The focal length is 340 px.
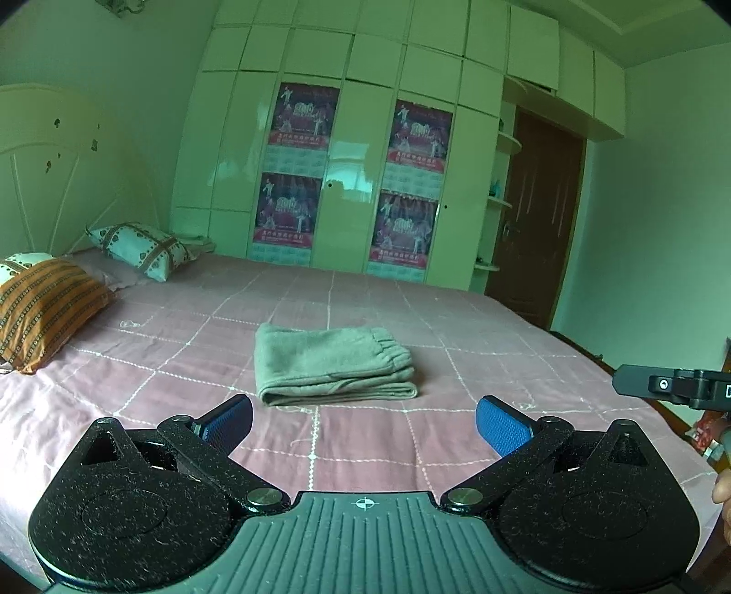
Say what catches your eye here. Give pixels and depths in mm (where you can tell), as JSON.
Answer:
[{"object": "pink bed", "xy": [480, 347], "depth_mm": 944}, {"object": "grey pants", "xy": [328, 363]}, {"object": "dark door", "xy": [532, 219], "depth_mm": 2772}]

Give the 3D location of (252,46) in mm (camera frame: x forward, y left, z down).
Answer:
(1670, 743, -1818)

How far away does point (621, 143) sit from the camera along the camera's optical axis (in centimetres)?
219.7

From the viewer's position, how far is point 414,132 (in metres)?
2.009

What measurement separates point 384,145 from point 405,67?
61.2 cm

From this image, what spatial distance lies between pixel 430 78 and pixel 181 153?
1746 mm

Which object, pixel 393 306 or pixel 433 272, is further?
pixel 433 272

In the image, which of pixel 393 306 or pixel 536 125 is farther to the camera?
pixel 536 125

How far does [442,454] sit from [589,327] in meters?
2.934

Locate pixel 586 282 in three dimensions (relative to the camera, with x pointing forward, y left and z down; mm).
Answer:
(2751, -2107, -343)

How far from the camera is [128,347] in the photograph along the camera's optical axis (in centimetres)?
60.1

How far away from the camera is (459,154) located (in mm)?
2088

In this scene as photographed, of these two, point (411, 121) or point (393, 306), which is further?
point (411, 121)

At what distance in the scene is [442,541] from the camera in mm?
51

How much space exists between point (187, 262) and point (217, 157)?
1026 millimetres

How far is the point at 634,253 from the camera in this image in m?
2.143

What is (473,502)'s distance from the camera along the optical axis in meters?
0.061

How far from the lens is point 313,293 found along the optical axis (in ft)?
3.984
